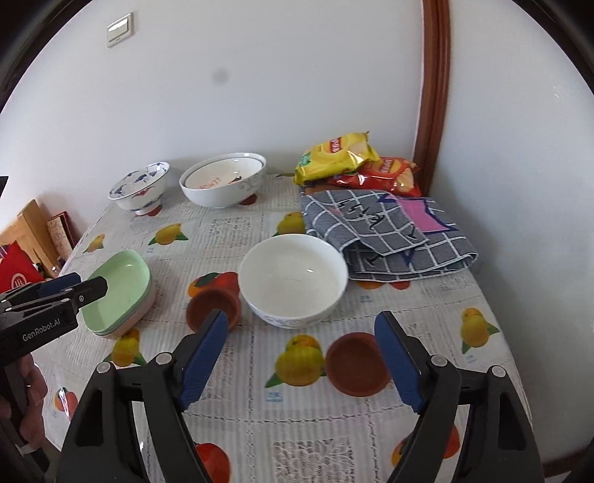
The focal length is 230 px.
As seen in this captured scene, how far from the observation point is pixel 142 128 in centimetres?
44.3

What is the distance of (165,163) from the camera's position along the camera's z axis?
1.600 feet

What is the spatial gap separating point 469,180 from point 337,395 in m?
0.53

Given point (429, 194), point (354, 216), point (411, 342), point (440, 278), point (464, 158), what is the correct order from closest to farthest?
point (411, 342) → point (440, 278) → point (354, 216) → point (464, 158) → point (429, 194)

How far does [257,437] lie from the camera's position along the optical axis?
0.566 feet

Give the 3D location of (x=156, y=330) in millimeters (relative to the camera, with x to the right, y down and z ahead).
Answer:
(-200, 105, 257)

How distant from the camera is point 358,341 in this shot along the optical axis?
22.6cm

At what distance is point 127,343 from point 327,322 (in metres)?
0.28

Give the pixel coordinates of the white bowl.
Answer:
(293, 284)

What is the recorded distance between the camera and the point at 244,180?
40.2 centimetres

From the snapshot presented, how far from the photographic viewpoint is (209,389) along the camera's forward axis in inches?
8.15

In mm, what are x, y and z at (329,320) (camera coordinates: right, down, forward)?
(34, 82, 275)

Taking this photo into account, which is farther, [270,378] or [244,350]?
[244,350]

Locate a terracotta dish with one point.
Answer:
(211,305)

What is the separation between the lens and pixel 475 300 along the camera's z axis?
27.6 cm

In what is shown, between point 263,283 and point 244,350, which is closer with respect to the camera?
point 244,350

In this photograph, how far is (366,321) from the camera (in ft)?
0.89

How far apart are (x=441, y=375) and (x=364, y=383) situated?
0.16m

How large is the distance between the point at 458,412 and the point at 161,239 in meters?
0.54
